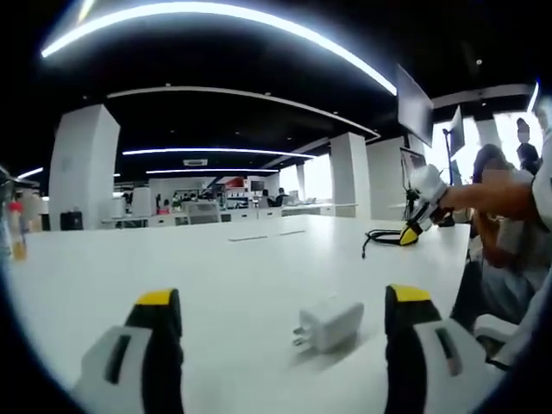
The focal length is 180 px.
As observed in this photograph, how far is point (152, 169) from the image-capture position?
5051 millimetres

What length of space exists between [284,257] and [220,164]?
5.966 meters

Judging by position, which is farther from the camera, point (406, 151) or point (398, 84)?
point (406, 151)

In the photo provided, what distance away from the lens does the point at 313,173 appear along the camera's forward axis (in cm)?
586.2

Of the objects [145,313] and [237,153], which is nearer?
[145,313]

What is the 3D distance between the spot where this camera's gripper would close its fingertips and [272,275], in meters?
0.182

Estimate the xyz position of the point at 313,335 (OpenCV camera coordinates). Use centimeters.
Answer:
(2.6, 10.1, 11.4)

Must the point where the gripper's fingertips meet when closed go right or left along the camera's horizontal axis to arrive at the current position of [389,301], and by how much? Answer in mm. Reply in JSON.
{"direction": "right", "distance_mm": 66}

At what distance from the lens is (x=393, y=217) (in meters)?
4.430

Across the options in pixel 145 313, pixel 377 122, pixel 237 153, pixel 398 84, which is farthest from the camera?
pixel 237 153

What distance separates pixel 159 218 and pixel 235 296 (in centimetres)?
236.7

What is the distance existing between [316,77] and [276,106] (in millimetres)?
1124

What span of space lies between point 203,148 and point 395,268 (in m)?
5.265

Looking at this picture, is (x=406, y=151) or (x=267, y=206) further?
(x=267, y=206)

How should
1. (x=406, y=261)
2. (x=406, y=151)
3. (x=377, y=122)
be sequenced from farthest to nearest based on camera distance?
(x=377, y=122) → (x=406, y=151) → (x=406, y=261)

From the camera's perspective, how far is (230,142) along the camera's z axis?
4.761 meters

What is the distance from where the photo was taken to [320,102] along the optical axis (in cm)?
308.9

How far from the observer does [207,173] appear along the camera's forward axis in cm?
574.4

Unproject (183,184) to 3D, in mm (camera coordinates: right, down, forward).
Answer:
(-3266, -746, 5478)

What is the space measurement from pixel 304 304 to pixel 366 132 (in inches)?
209.02

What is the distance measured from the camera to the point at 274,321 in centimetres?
16.3

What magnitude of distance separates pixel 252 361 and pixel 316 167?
19.737 feet

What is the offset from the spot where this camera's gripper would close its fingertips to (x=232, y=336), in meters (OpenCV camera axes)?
(-0.043, 0.073, 0.011)

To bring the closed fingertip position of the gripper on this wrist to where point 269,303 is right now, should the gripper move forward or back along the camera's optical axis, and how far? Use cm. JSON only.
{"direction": "forward", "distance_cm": 7.9}

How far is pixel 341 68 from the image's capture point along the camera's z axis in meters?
2.077

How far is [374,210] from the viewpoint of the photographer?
505.9cm

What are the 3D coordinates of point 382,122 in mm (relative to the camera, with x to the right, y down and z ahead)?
(2594, -2119, 3742)
